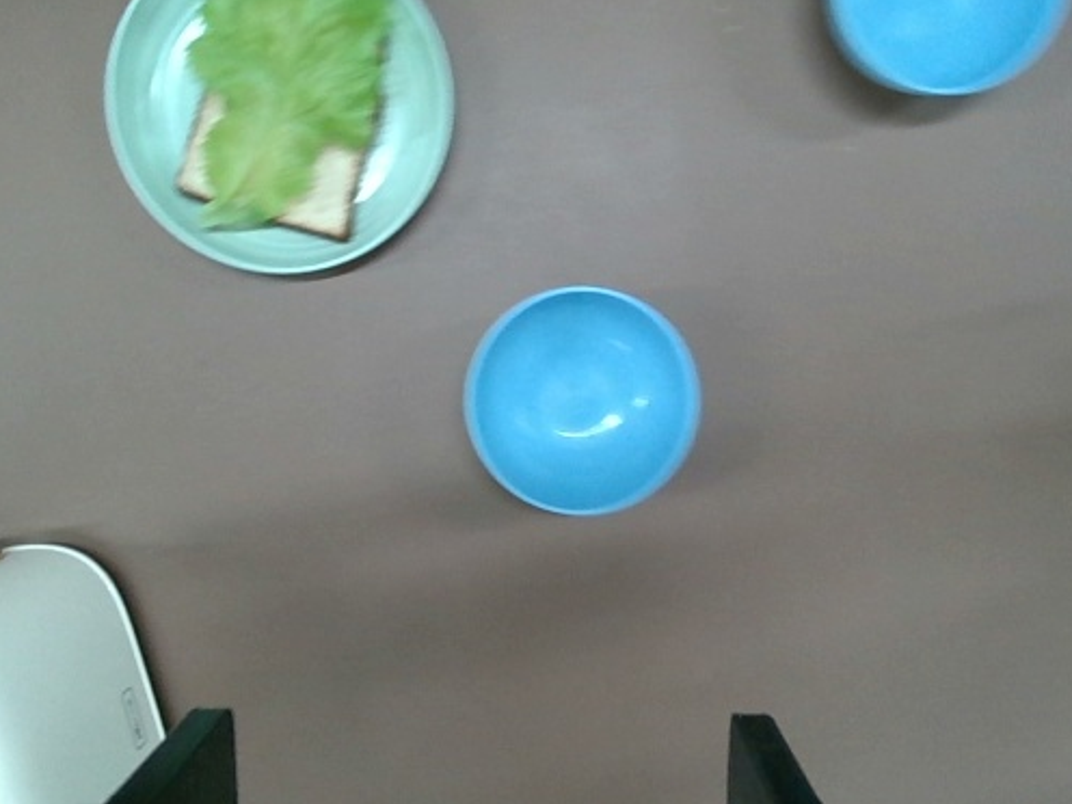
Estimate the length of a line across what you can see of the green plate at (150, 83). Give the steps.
Physical size: about 20.1 cm
Opposite edges: (106, 98), (452, 98)
Size in pixels = 452 - 106 = 346 px
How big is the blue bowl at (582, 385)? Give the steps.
Physical size: about 13.8 cm
Opposite edges: (465, 400), (699, 400)
Size in pixels = 699 - 465 = 234 px
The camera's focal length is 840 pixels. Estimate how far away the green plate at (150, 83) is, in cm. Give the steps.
Depth = focal length * physical size / size in pixels = 840 * 20.1 / 346 = 48.8 cm
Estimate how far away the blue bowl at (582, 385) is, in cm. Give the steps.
Depth = focal length * physical size / size in pixels = 840 * 13.8 / 234 = 49.5 cm
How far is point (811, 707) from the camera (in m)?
0.58
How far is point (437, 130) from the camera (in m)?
0.50
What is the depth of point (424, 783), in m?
0.57
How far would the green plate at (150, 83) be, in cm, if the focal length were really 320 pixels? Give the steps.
Depth = focal length * physical size / size in pixels = 320 * 20.1 / 346 = 18.6 cm
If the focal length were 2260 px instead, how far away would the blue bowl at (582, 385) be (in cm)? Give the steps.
Depth = focal length * physical size / size in pixels = 2260 * 13.8 / 234 = 133.3 cm
